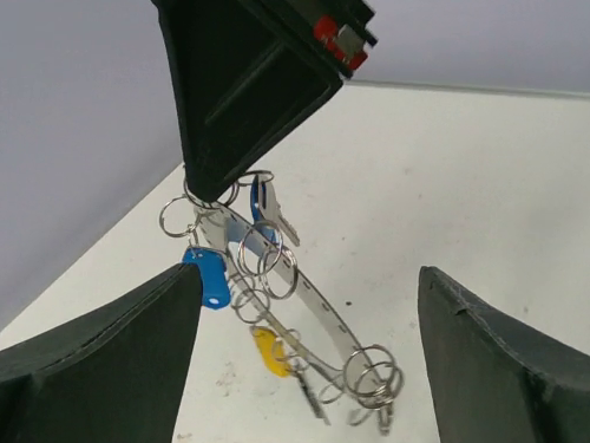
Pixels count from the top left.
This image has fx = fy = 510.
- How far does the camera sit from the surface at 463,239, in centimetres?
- The depth is 53.9 centimetres.
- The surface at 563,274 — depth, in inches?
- About 18.4 inches from the camera.
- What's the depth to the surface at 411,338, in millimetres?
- I'd estimate 475 millimetres.
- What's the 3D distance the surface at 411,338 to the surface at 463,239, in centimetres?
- Approximately 13.2 centimetres.
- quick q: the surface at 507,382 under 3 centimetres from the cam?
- no
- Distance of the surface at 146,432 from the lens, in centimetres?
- That's 10.8 centimetres.
